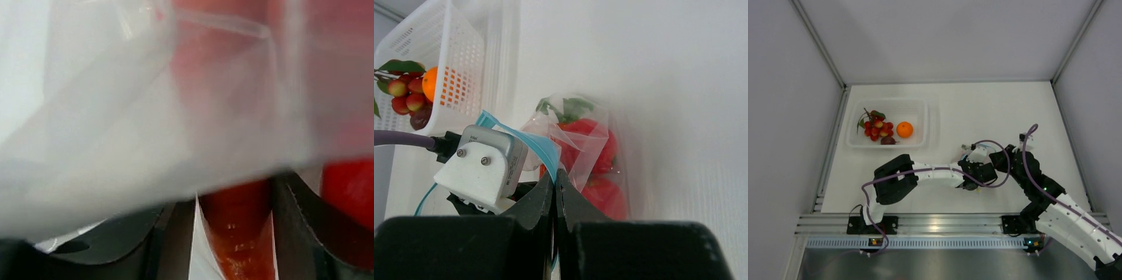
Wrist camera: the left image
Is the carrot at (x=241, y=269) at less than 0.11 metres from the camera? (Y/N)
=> N
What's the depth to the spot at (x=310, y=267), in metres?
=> 0.073
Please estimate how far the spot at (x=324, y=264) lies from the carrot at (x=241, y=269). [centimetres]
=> 8.0
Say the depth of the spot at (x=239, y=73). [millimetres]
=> 167
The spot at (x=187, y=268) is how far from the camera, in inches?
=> 5.2
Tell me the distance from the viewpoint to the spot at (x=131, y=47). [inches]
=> 7.2
